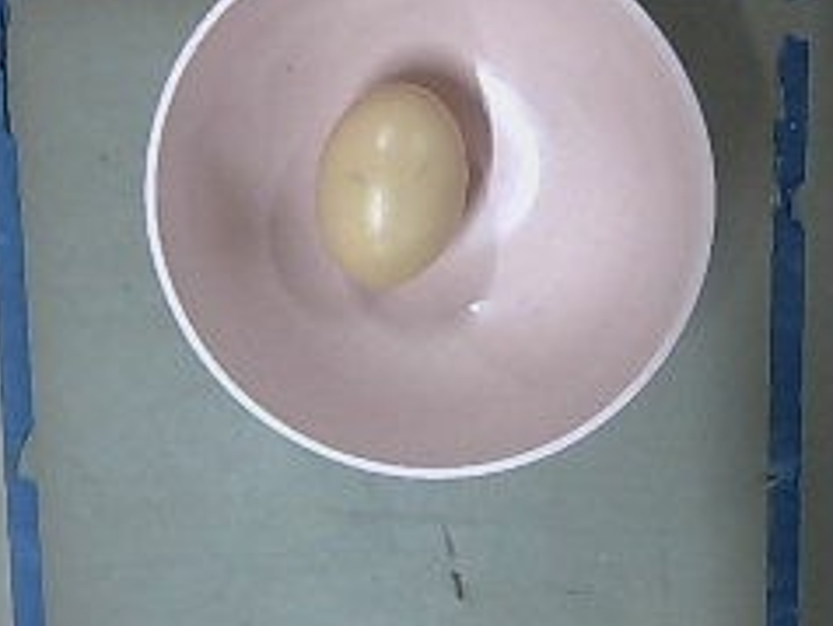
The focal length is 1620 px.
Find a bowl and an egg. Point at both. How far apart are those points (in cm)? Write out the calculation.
Bowl: at (568, 281), depth: about 47.0 cm
Egg: at (386, 176), depth: about 44.5 cm
Gap across the image: about 5.8 cm
Depth gap = 47.0 - 44.5 = 2.5 cm
Distance = sqrt(gap across the image^2 + depth gap^2) = sqrt(5.8^2 + 2.5^2) = 6.3 cm
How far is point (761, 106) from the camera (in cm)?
48.1
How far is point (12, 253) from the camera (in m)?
0.497
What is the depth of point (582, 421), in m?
0.420
